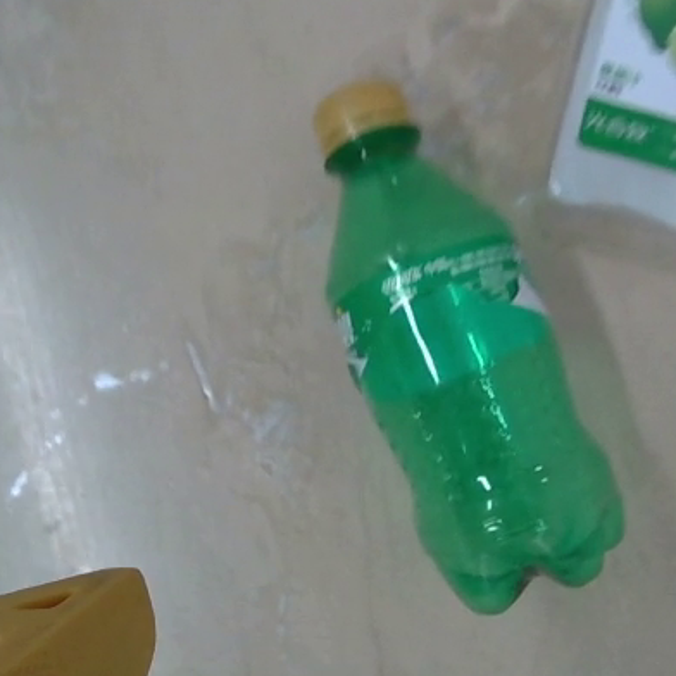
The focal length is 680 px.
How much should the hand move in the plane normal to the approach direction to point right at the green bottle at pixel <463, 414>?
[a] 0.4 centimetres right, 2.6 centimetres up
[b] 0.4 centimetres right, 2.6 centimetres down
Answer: [b] 0.4 centimetres right, 2.6 centimetres down
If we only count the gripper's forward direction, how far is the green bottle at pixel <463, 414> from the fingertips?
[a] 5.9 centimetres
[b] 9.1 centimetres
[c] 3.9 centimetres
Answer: [b] 9.1 centimetres
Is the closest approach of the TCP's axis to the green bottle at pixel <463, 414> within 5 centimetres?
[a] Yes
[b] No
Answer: [a] Yes
